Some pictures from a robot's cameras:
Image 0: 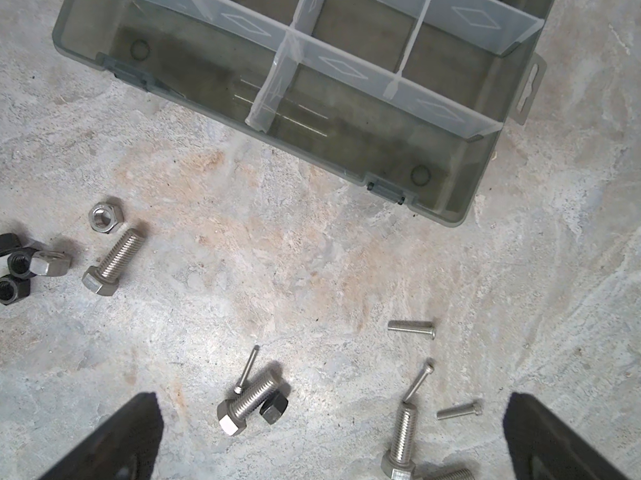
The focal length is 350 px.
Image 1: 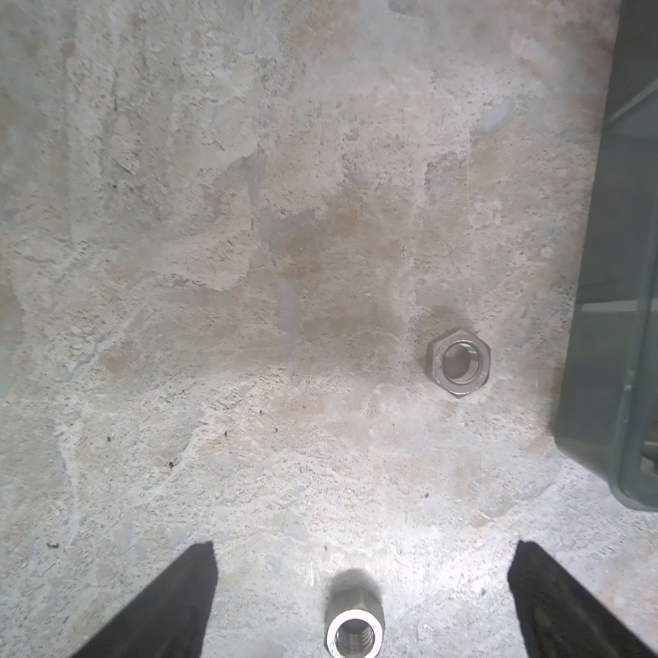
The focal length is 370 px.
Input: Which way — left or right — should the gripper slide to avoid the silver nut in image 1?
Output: left
